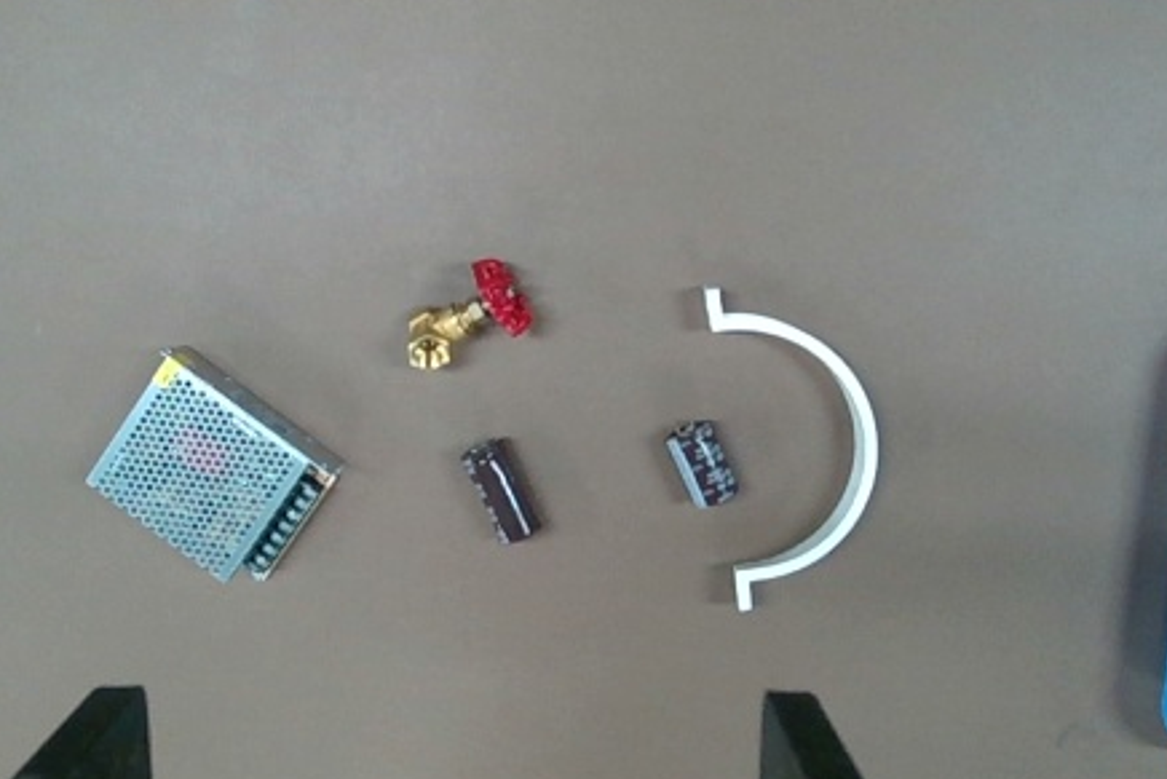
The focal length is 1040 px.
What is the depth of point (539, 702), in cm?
67.6
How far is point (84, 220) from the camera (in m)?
0.67
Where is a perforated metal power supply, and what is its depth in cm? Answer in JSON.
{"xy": [204, 464], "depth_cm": 64.4}
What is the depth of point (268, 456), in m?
0.64
